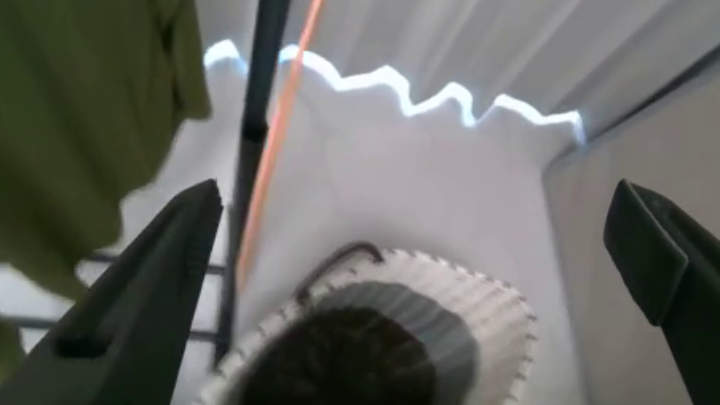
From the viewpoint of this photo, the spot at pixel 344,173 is 1.32 metres away.
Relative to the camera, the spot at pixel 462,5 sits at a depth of 1.19 metres.
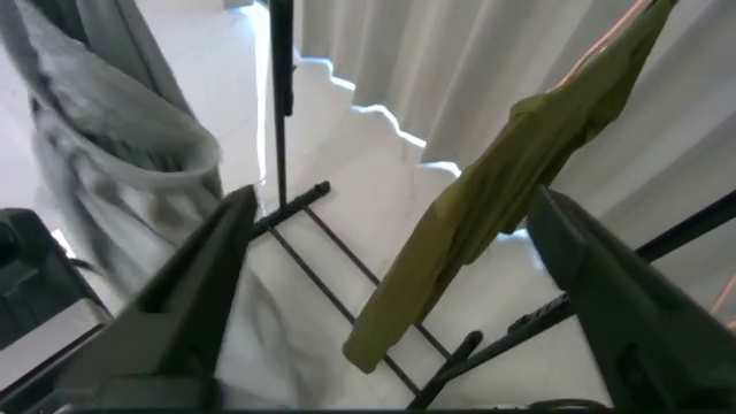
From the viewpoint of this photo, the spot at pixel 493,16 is 1.07 metres away.
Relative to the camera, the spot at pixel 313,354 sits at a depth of 1.04 metres.
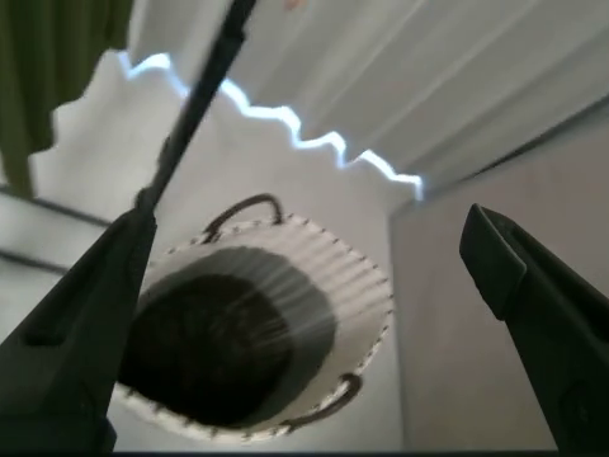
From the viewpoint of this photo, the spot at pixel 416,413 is 1.18 metres away.
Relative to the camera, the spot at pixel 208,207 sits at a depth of 1.16 metres.
